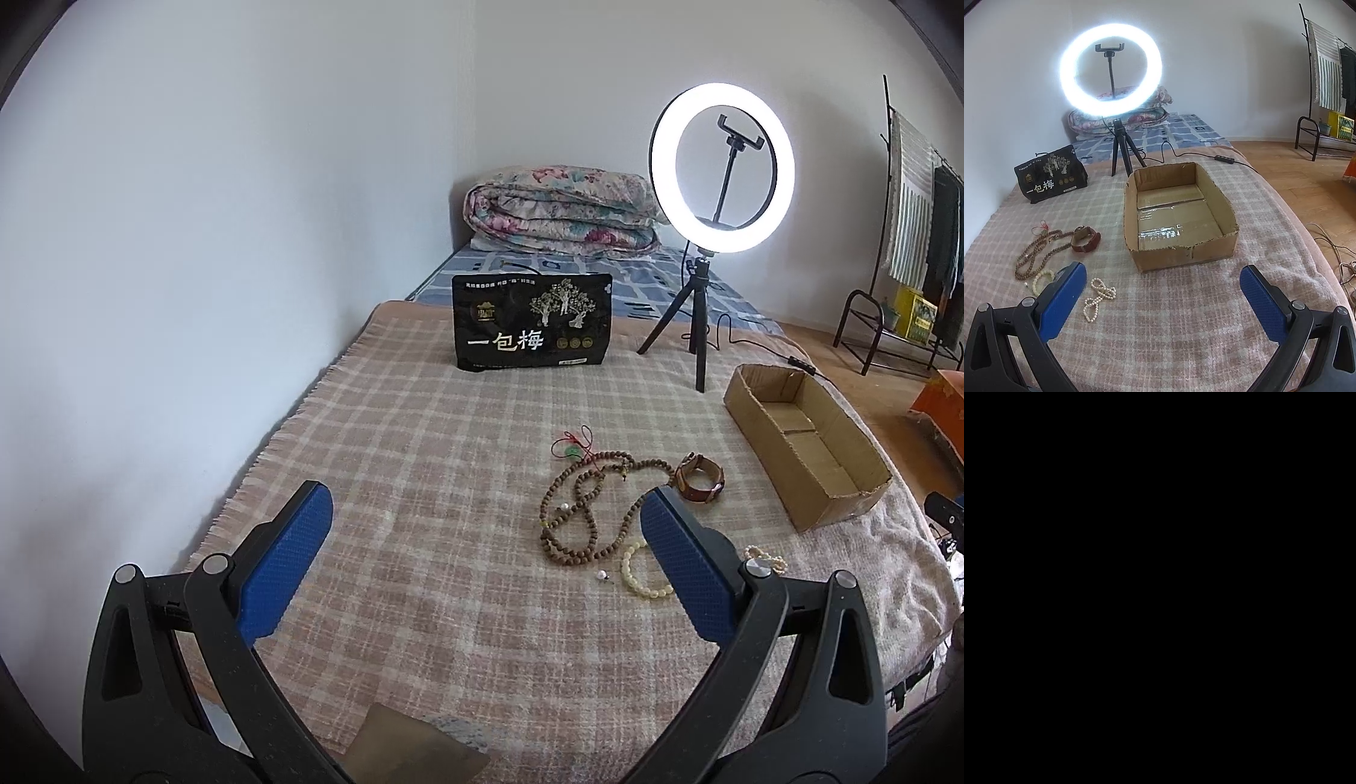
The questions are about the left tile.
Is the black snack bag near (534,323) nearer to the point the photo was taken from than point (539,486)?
No
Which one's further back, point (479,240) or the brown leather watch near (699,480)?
Point (479,240) is the farther one.
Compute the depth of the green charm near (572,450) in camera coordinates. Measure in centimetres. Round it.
The camera is 41 centimetres from the green charm near (572,450).
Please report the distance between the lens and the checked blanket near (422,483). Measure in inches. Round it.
14 inches or so.
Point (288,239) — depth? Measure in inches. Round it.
That's 17 inches.
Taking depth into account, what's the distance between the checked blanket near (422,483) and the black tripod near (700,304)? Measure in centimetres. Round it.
47 centimetres or so.
